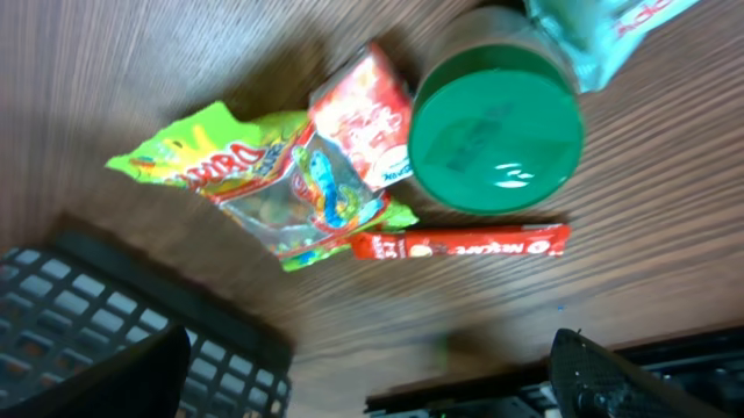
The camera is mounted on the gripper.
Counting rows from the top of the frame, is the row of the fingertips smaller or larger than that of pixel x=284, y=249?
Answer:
Larger.
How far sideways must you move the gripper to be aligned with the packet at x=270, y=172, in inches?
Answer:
Left by 2.7 inches.
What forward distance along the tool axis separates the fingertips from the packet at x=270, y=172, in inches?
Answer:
6.7 inches.
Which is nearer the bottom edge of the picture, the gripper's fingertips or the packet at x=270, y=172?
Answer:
The gripper's fingertips.
